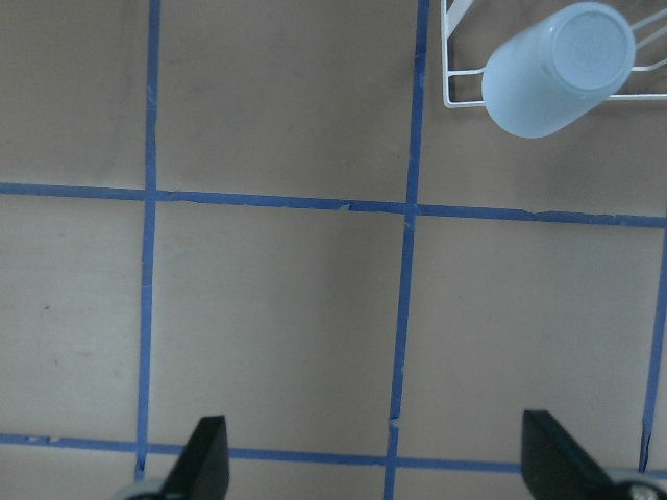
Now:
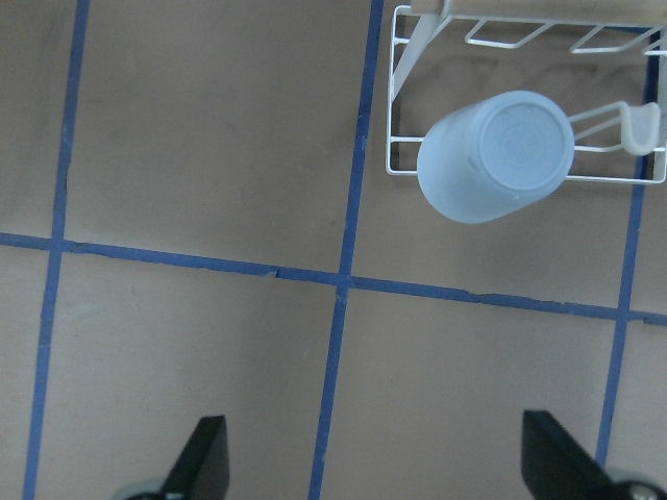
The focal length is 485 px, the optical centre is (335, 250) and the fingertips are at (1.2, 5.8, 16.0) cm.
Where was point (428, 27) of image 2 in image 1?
out of view
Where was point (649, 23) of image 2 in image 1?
out of view
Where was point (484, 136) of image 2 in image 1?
[555, 44]
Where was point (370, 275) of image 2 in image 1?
[435, 202]
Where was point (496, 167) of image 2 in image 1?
[567, 70]
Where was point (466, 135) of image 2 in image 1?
[538, 45]
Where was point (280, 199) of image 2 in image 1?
[348, 138]
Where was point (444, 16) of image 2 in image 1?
out of view
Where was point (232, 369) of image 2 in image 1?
[315, 295]
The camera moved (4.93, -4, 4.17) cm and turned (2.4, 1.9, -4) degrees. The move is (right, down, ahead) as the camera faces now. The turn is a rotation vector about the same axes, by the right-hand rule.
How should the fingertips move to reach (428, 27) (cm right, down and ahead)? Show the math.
Match in image 1: out of view, so can't triangulate
Depth by eye ≈ 25.8 cm
Right of the camera = (x - centre x) × depth / focal length = (428 - 335) × 25.8 / 485 = 4.9 cm
Down from the camera = (y - centre y) × depth / focal length = (27 - 250) × 25.8 / 485 = -11.9 cm
Offset = (right, down, depth) - fingertips = (4.9, -11.9, 25.8) - (1.2, 5.8, 16.0) = (3.7, -17.7, 9.8) cm
Between the fingers? no
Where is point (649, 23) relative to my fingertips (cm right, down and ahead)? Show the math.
Match in image 1: out of view, so can't triangulate
Depth by eye ≈ 23.1 cm
Right of the camera ≈ 15.1 cm
Down from the camera ≈ -10.9 cm
Offset = (right, down, depth) - fingertips = (15.1, -10.9, 23.1) - (1.2, 5.8, 16.0) = (13.9, -16.7, 7.1) cm
Between the fingers? no
